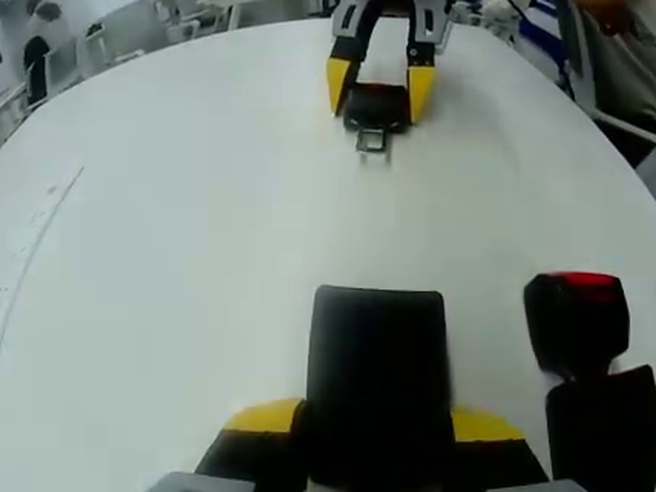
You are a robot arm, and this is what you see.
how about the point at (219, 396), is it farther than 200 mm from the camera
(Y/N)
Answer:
N
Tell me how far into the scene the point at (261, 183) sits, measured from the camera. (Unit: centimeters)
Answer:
21.9 cm
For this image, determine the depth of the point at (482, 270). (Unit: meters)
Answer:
0.161 m
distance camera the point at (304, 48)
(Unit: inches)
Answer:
16.4 in
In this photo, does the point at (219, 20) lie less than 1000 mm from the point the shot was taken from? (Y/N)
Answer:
N
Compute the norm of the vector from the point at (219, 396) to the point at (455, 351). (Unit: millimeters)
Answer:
110 mm
